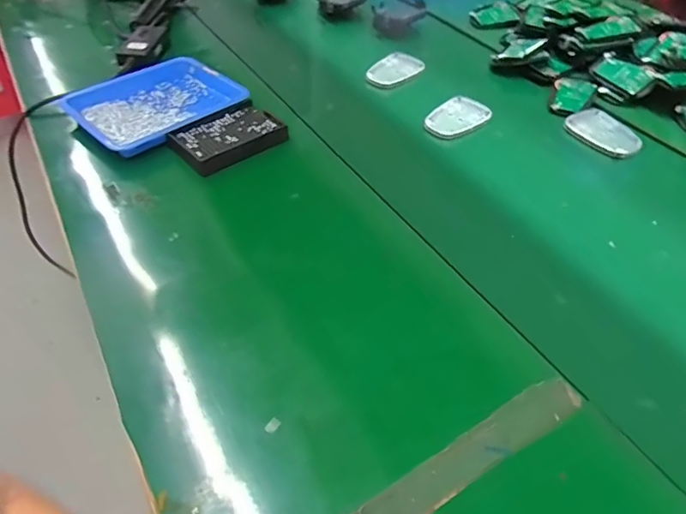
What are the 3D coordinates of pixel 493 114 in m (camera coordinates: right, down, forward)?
(0.229, -0.217, 0.727)

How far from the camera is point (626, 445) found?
1.195 ft

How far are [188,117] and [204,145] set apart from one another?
2.76 inches

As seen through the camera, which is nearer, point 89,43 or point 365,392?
point 365,392

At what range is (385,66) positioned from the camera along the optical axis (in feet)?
2.73

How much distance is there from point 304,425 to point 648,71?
2.436 feet

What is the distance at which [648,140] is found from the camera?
0.67 metres

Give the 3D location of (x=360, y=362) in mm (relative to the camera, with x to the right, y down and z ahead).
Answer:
(16, 96, 431)

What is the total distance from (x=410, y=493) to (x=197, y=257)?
0.32 meters

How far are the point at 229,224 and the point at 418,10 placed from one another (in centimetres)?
66.5

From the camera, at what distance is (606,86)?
76.2cm

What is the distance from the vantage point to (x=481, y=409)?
0.43m

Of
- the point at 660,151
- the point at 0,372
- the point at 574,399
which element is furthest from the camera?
the point at 0,372

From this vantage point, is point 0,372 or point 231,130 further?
point 0,372

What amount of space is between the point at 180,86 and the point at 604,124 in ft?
2.12

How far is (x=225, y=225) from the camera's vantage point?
0.54 m

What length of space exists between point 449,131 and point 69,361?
140.0cm

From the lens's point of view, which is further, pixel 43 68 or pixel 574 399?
pixel 43 68

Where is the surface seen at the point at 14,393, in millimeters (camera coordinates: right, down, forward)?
(-998, 415, 1449)

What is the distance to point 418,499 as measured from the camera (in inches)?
13.95

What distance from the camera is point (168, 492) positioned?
1.153ft

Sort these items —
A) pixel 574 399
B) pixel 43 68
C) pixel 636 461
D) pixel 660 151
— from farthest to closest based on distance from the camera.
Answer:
pixel 43 68
pixel 660 151
pixel 574 399
pixel 636 461

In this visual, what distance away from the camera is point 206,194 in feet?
1.90
